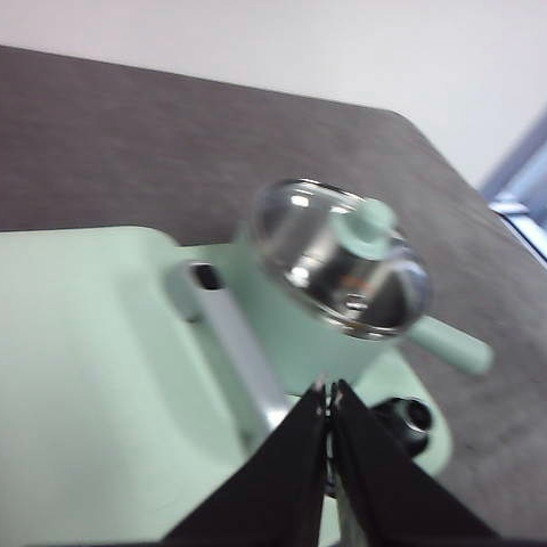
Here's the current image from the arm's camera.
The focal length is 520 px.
Q1. Please tell me how long the lid near 328,244 is. Measure in cm. Tell me briefly.
A1. Tip to tip, the lid near 328,244 measures about 15.5 cm.

